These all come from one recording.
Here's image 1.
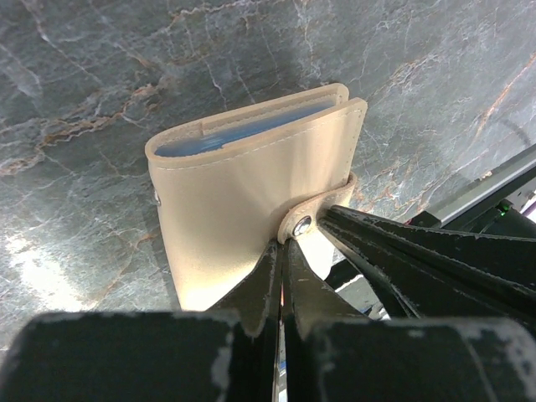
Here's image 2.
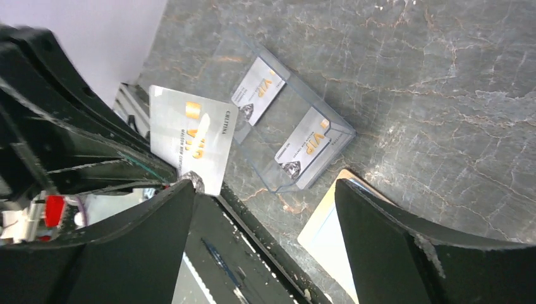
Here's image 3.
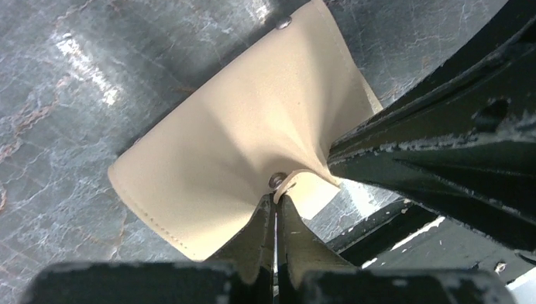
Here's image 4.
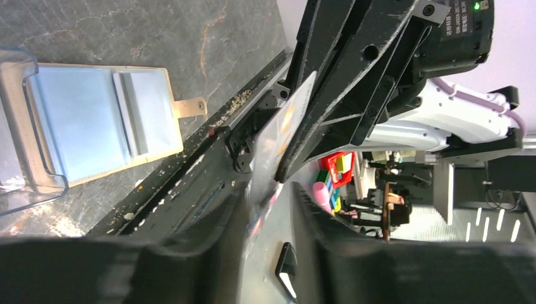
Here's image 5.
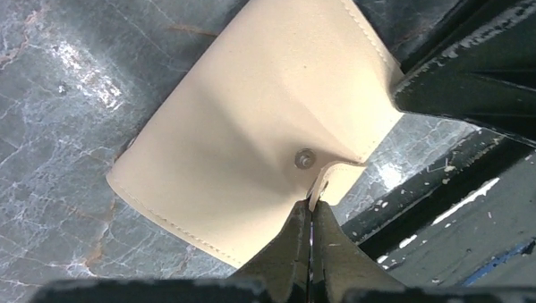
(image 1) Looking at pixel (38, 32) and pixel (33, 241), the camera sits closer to pixel (38, 32).
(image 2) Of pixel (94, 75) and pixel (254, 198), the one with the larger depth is pixel (94, 75).
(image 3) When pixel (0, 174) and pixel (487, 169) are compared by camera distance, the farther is pixel (0, 174).
